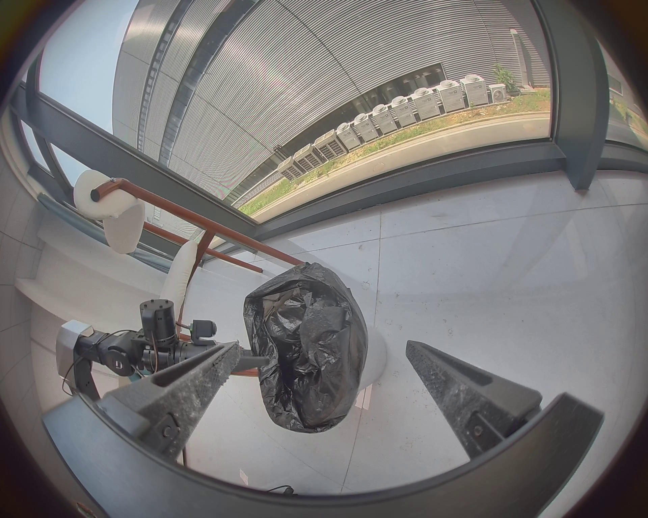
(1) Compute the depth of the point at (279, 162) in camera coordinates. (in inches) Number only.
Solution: 23.8
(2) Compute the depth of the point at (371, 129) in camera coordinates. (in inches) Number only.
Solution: 16.8
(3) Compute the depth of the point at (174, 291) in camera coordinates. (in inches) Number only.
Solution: 13.3
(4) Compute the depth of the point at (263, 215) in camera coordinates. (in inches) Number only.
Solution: 38.3
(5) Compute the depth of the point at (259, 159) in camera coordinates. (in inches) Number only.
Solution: 23.7
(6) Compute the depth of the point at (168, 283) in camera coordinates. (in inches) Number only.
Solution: 14.2
